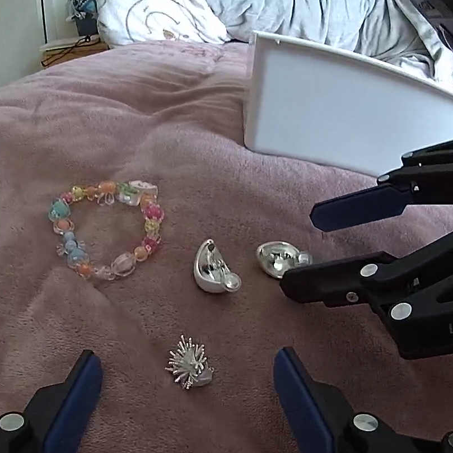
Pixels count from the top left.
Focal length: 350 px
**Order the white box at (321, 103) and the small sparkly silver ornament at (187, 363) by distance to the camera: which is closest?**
The closer one is the small sparkly silver ornament.

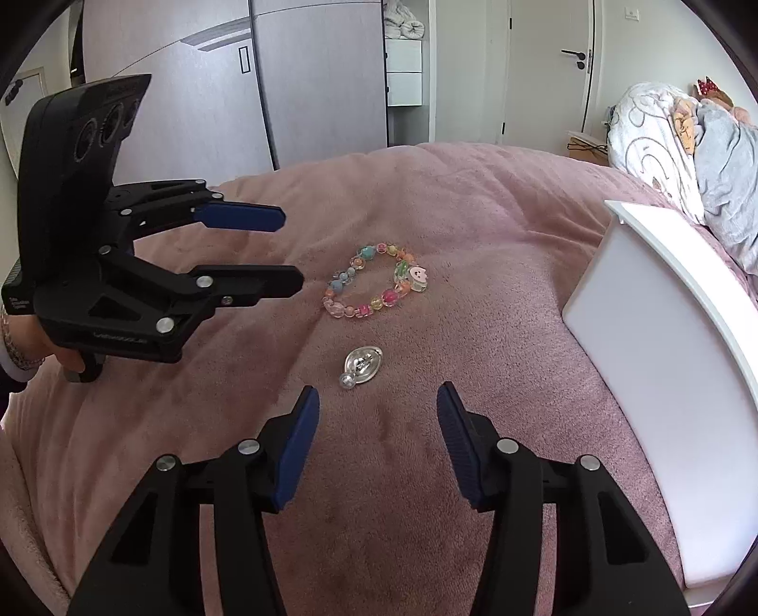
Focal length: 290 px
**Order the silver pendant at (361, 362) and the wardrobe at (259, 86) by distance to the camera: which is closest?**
The closer one is the silver pendant.

